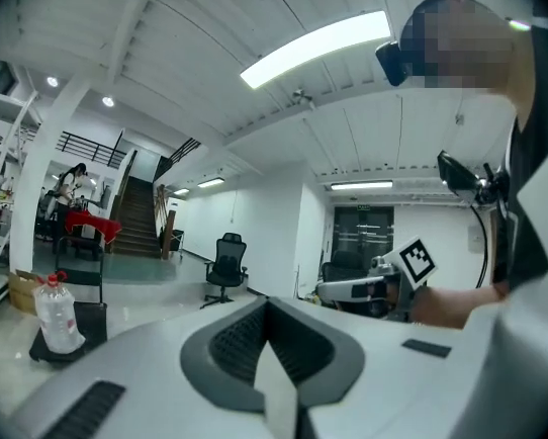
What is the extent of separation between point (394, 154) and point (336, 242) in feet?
10.828

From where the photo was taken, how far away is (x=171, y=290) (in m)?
1.877

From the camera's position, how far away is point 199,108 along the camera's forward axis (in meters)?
1.828

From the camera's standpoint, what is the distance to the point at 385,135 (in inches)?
72.33

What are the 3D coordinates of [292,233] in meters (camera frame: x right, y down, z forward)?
(0.349, 0.254, 2.821)

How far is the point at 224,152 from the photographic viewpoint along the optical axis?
2622mm

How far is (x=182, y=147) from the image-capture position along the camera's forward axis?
15.309ft

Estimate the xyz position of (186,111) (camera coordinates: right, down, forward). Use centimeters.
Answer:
(-132.2, -167.0, 186.1)

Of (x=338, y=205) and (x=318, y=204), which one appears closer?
(x=318, y=204)

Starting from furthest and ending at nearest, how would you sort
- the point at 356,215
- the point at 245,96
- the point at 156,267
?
the point at 356,215, the point at 156,267, the point at 245,96

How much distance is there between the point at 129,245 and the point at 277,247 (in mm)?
3637

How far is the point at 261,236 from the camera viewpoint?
3226mm

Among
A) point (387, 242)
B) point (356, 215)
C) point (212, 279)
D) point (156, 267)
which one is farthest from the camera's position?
point (356, 215)

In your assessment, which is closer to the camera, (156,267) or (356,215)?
(156,267)

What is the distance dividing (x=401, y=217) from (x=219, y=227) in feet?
17.617

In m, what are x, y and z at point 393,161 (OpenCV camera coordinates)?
(2.245, -1.094, 2.368)

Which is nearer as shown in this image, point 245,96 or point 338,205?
point 245,96

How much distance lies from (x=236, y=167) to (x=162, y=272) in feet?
9.468

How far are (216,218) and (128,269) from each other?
8.817 feet

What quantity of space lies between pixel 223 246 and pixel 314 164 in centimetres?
244.0

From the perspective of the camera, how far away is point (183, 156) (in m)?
4.186

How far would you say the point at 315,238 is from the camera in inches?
139.36

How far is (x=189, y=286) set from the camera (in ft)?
6.963
